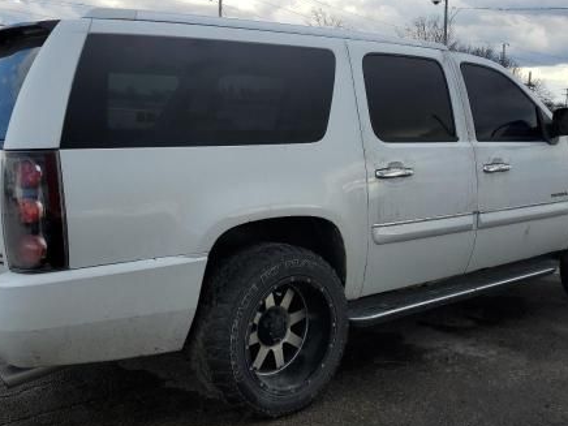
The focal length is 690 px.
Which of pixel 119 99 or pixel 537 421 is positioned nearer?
pixel 119 99

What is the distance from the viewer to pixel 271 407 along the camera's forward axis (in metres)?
3.41

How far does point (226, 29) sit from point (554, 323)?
3.45 metres

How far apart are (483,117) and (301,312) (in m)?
1.92

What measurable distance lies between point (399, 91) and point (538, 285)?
3.22 meters

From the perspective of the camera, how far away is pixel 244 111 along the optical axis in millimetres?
3355

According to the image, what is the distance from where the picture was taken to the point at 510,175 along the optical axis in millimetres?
4603

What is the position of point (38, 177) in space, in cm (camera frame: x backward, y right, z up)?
(-272, -97, 14)

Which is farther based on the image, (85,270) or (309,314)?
(309,314)

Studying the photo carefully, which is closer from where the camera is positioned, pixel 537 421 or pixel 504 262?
pixel 537 421

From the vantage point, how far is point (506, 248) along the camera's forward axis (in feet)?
15.5

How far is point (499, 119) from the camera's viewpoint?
4.68 m

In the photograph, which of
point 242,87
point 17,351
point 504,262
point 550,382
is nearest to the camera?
point 17,351

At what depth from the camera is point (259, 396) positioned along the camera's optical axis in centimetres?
336

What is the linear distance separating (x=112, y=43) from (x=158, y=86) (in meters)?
0.27

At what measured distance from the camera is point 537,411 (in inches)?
143

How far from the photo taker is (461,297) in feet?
14.1

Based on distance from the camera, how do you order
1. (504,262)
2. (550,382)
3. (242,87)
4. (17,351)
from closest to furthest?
(17,351)
(242,87)
(550,382)
(504,262)

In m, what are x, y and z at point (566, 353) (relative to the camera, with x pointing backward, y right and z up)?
(-4.56, 1.87, -0.93)

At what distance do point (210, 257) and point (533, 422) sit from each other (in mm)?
1844

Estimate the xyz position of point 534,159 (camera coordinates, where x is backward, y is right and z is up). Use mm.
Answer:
(-4827, 1757, 374)

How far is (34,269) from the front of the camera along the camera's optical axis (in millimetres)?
2748

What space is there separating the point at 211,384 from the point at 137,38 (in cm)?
164
